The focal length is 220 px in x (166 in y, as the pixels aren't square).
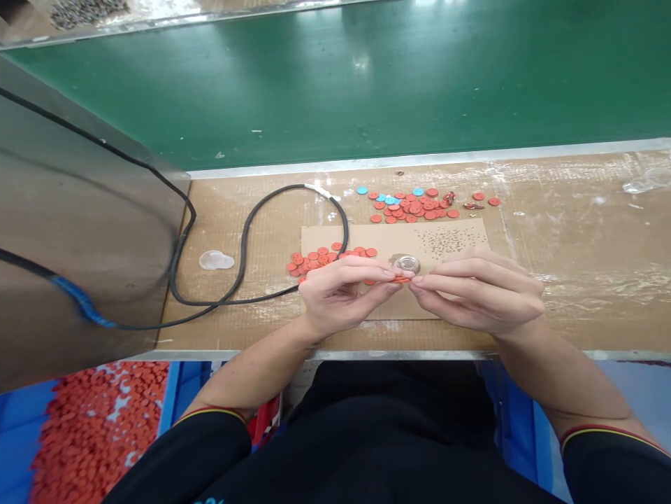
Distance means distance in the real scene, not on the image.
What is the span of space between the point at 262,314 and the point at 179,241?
22.5 centimetres

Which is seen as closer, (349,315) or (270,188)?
(349,315)

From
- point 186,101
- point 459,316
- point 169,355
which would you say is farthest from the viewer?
point 186,101

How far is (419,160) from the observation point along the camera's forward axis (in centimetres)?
37.6

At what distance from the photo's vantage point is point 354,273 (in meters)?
0.17

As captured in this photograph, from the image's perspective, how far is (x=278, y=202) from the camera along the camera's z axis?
391 millimetres

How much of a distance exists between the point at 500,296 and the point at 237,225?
1.266 ft

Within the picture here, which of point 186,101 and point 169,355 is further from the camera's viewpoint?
point 186,101

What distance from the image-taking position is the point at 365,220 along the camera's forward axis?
35.4 centimetres

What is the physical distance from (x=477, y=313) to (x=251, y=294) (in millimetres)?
311

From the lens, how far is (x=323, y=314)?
0.20 metres

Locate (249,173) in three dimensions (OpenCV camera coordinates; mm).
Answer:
(-160, -194, 421)

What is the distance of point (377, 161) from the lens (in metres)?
0.39

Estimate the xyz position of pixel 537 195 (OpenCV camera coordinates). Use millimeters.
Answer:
(320, -118, 328)

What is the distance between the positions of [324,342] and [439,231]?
0.920ft

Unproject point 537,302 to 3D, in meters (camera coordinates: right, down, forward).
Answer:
(0.134, 0.044, 0.137)

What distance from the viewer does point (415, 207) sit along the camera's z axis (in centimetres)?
34.4

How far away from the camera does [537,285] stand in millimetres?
143

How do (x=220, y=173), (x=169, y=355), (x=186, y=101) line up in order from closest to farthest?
(x=169, y=355), (x=220, y=173), (x=186, y=101)

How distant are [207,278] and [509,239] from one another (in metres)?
0.49

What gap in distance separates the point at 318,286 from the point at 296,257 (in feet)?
0.59

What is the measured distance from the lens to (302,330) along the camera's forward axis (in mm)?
231

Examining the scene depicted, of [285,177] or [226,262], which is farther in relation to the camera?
[285,177]
